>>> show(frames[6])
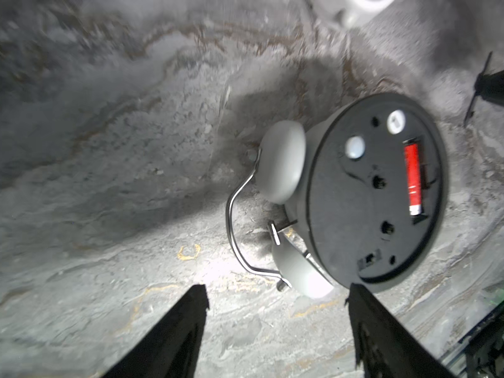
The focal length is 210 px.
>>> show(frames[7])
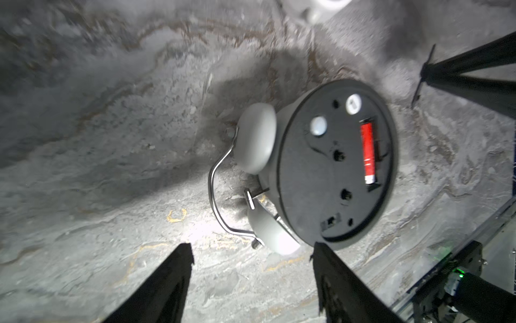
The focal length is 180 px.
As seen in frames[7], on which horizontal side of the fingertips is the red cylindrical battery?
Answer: right
